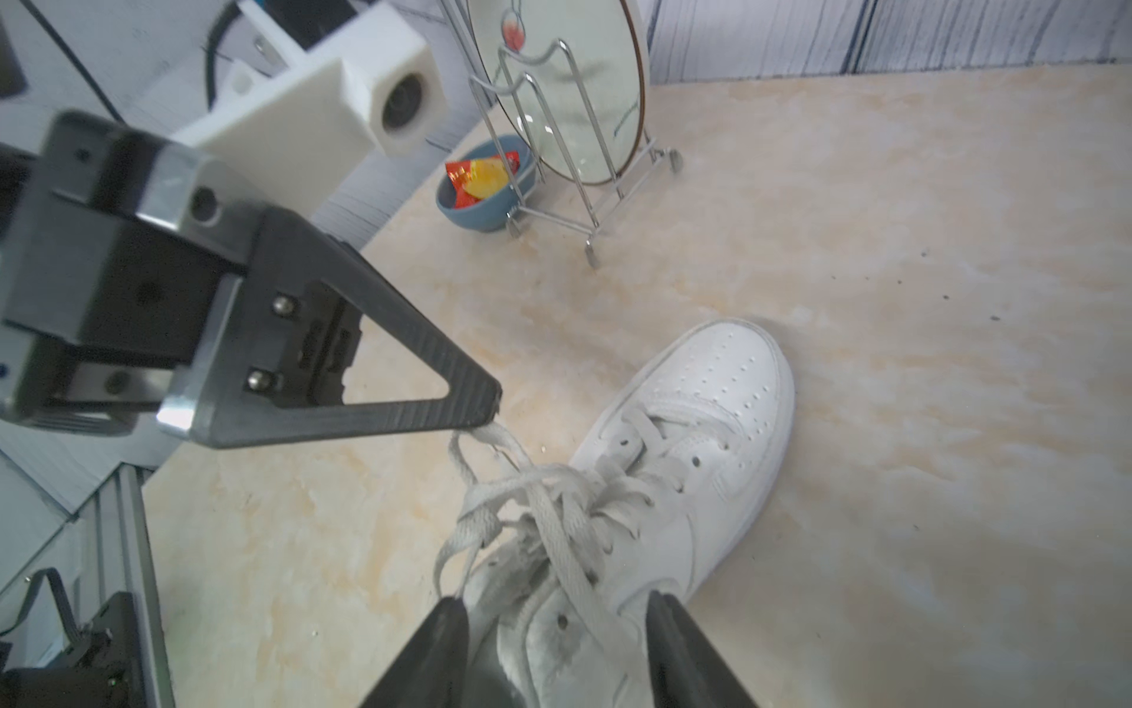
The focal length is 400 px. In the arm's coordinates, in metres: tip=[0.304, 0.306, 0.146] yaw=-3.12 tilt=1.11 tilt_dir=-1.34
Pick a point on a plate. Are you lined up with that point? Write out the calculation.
Plate: at (599, 25)
Going straight down, the gripper lands at: (605, 620)
Error right in the picture: about 0.028 m
Error up in the picture: about 0.306 m
Picture right, in the arm's axes = (cos(yaw), sin(yaw)) = (cos(-3.12), sin(-3.12)) = (-1.000, -0.022)
Picture up, in the arm's axes = (-sin(yaw), cos(yaw)) = (0.022, -1.000)
Move = error right * picture right + error up * picture up = 0.028 * (-1.000, -0.022) + 0.306 * (0.022, -1.000) = (-0.021, -0.307) m
Goal = tip + move = (0.304, 0.306) + (-0.021, -0.307) = (0.283, -0.001) m
Length of the move = sqrt((-0.021)^2 + (-0.307)^2) = 0.308 m
Lined up (within 0.02 m)? 0.308 >= 0.02, so no
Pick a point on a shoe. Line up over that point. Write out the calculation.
Shoe: at (634, 520)
Going straight down, the gripper lands at: (605, 620)
Error right in the picture: about 0.011 m
Error up in the picture: about 0.030 m
Picture right, in the arm's axes = (cos(yaw), sin(yaw)) = (cos(-3.12), sin(-3.12)) = (-1.000, -0.022)
Picture up, in the arm's axes = (-sin(yaw), cos(yaw)) = (0.022, -1.000)
Move = error right * picture right + error up * picture up = 0.011 * (-1.000, -0.022) + 0.030 * (0.022, -1.000) = (-0.010, -0.030) m
Goal = tip + move = (0.304, 0.306) + (-0.010, -0.030) = (0.294, 0.276) m
Length of the move = sqrt((-0.010)^2 + (-0.030)^2) = 0.032 m
Lined up before the move (within 0.02 m)? 0.032 >= 0.02, so no
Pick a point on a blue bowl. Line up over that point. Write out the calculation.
Blue bowl: at (481, 217)
Going straight down, the gripper lands at: (605, 620)
Error right in the picture: about -0.129 m
Error up in the picture: about 0.340 m
Picture right, in the arm's axes = (cos(yaw), sin(yaw)) = (cos(-3.12), sin(-3.12)) = (-1.000, -0.022)
Picture up, in the arm's axes = (-sin(yaw), cos(yaw)) = (0.022, -1.000)
Move = error right * picture right + error up * picture up = -0.129 * (-1.000, -0.022) + 0.340 * (0.022, -1.000) = (0.136, -0.337) m
Goal = tip + move = (0.304, 0.306) + (0.136, -0.337) = (0.440, -0.031) m
Length of the move = sqrt(0.136^2 + (-0.337)^2) = 0.363 m
Lined up before the move (within 0.02 m)? 0.363 >= 0.02, so no
